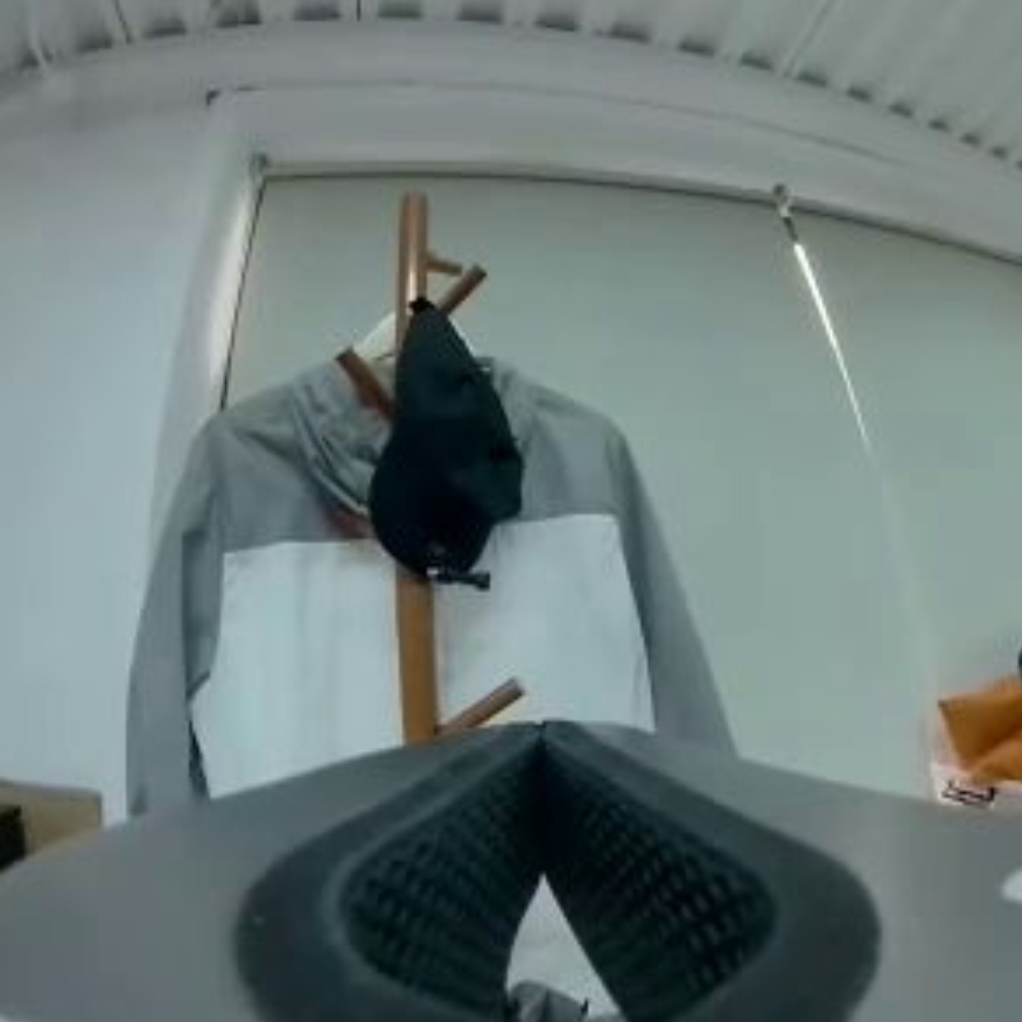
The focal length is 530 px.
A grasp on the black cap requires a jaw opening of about 11.8 centimetres.
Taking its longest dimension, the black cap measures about 18.9 centimetres.
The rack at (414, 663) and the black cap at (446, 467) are 16.9 centimetres apart.
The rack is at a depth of 42.6 centimetres.
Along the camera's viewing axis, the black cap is 42.9 centimetres out.
